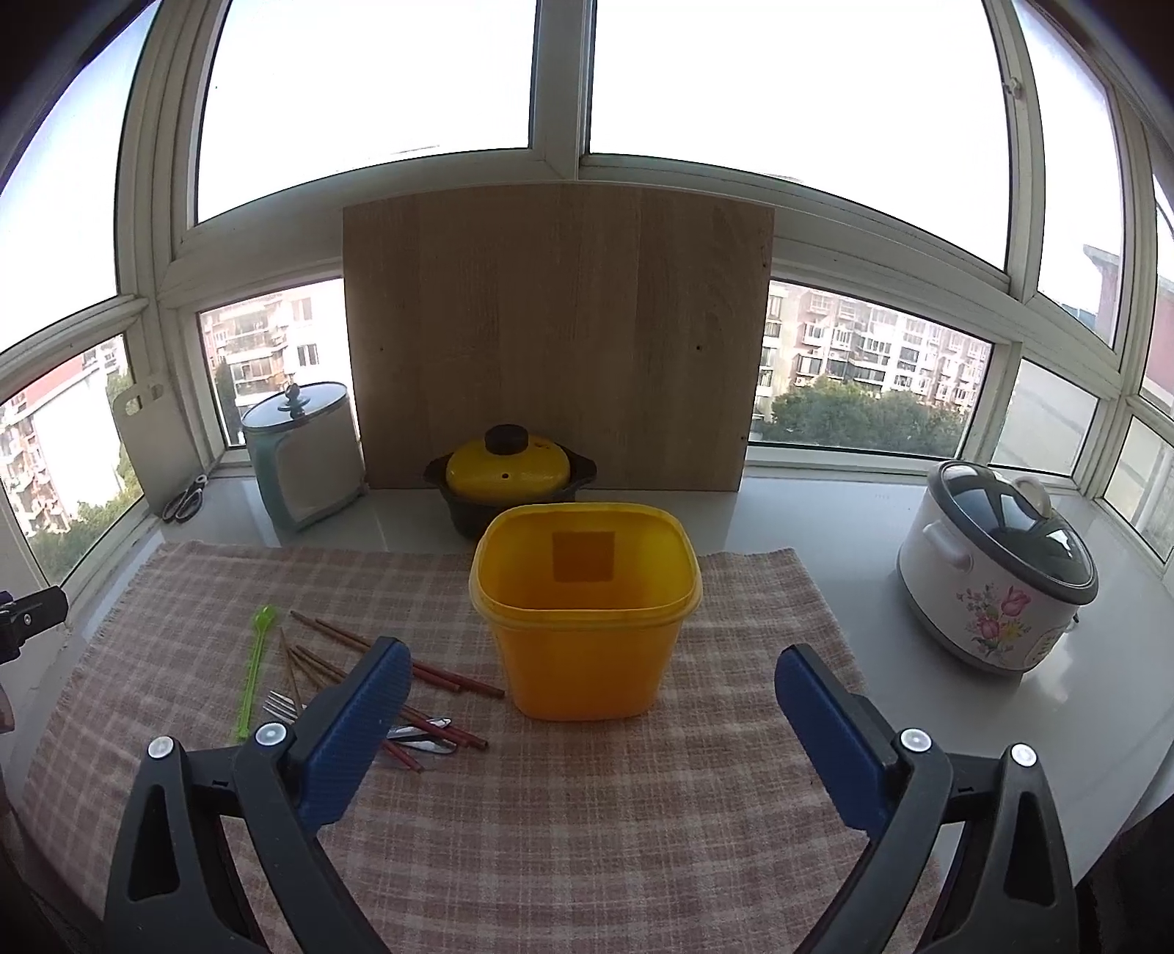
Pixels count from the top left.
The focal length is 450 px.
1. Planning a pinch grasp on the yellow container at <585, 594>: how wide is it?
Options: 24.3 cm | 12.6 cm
12.6 cm
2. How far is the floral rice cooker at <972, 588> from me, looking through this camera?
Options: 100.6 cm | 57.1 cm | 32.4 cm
32.4 cm
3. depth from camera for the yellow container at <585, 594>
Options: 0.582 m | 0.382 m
0.382 m
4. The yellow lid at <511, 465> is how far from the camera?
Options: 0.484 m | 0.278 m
0.484 m
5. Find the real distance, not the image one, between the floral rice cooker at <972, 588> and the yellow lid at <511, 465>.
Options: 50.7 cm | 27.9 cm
50.7 cm
